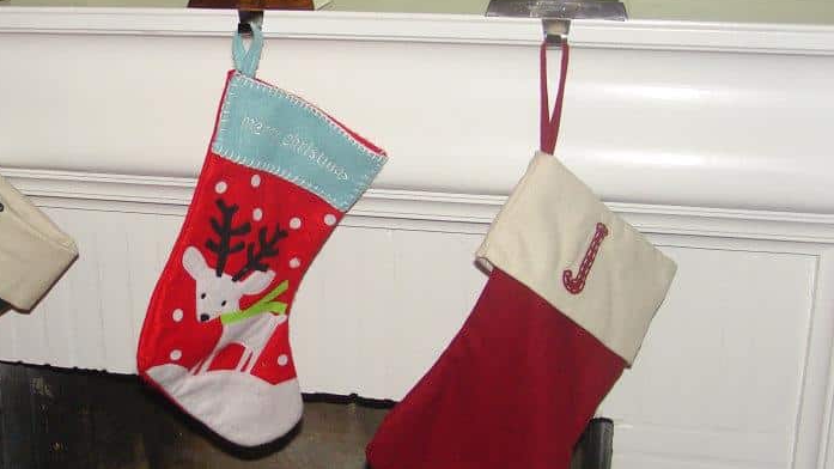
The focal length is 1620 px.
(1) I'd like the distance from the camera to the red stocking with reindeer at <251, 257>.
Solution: 1.495 m
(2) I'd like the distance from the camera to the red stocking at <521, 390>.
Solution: 1.450 m
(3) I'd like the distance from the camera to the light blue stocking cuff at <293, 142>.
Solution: 1.462 m
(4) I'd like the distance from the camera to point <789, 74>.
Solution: 1.359 m
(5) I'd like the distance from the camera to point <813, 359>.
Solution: 1.456 m
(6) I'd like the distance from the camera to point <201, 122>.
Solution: 1.493 m
